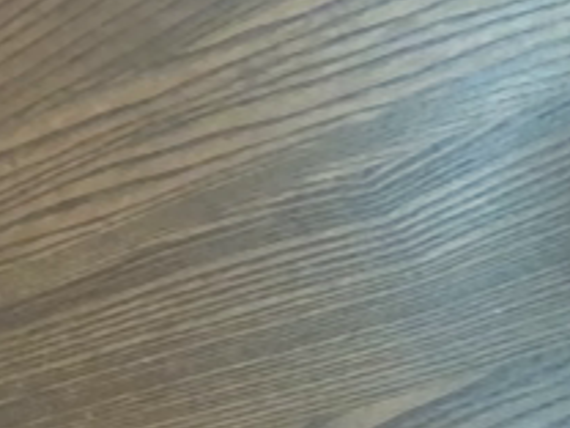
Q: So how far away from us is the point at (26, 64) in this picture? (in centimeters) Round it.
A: 40 cm
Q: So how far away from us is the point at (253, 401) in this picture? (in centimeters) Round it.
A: 38 cm
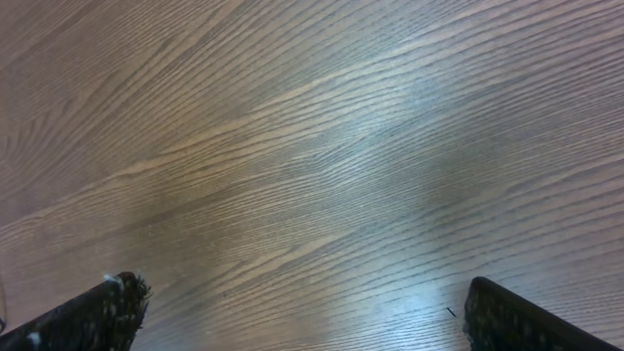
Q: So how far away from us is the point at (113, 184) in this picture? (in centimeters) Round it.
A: 44 cm
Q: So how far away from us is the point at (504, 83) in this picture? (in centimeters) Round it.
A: 29 cm
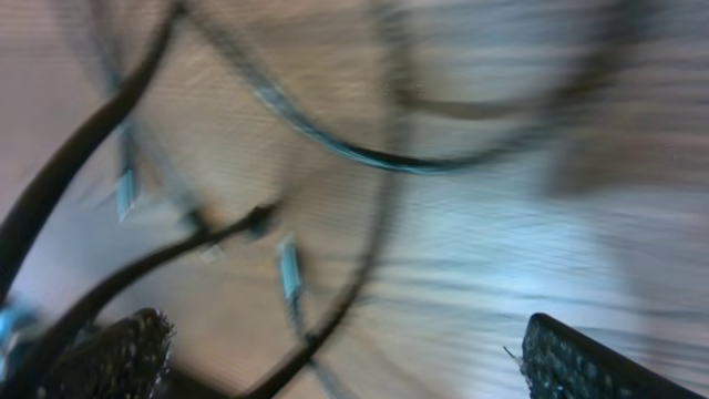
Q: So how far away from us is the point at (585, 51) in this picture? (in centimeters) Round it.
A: 9 cm
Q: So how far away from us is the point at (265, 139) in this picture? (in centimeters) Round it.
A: 16 cm
